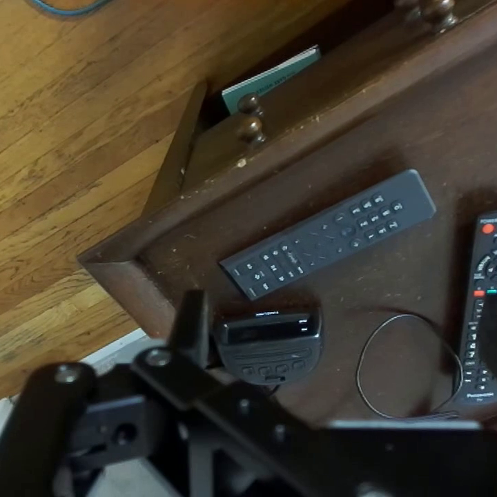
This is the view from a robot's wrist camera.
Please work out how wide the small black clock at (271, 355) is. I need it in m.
0.093m
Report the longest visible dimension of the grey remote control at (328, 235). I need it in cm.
17.0cm
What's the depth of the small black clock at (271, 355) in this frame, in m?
0.450m
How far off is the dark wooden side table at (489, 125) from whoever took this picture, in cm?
37.8cm
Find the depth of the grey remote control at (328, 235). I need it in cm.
40.3cm
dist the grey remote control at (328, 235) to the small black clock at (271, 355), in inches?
4.9in
